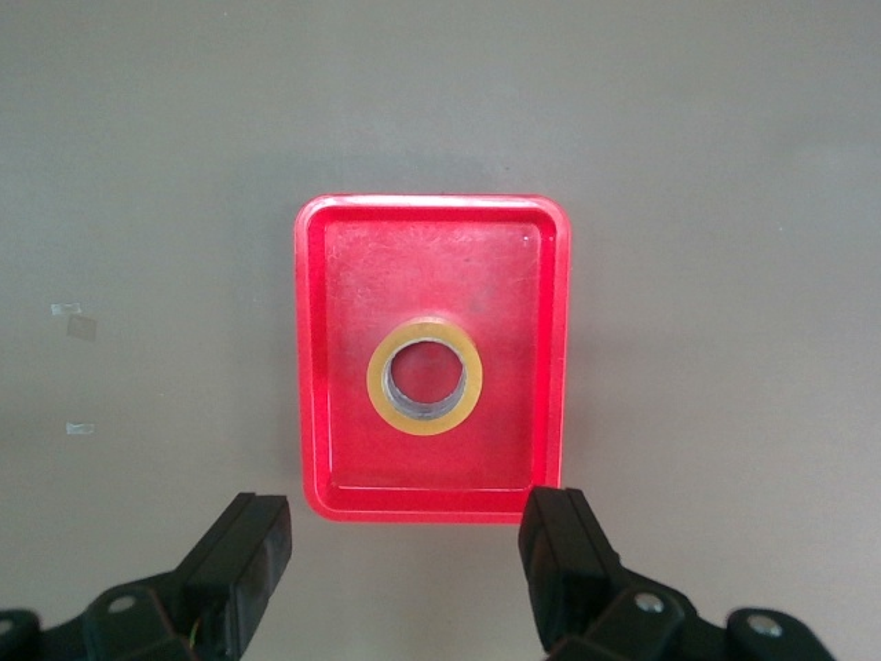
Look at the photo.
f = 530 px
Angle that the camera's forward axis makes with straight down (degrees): 9 degrees
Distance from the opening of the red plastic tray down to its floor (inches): 1.9 inches
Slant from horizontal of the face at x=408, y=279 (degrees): 1 degree
